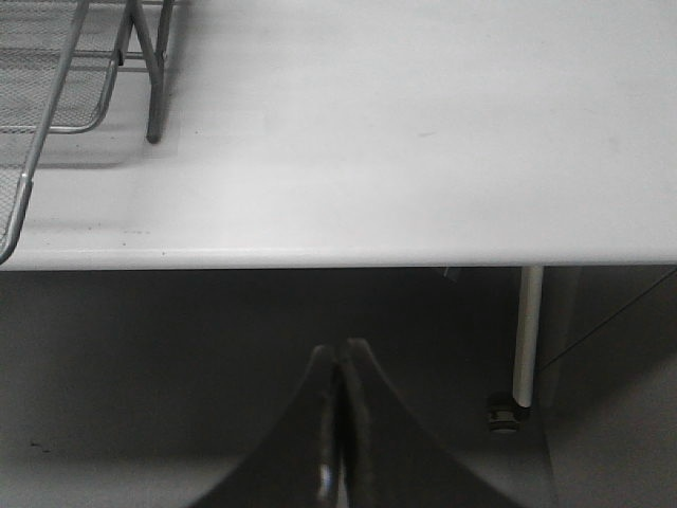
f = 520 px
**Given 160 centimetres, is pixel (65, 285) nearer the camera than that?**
Yes.

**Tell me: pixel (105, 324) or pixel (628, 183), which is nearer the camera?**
pixel (628, 183)

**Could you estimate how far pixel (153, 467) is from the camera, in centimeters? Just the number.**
101.5

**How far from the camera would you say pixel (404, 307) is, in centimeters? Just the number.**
116.2

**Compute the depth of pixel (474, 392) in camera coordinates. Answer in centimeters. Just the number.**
108.3

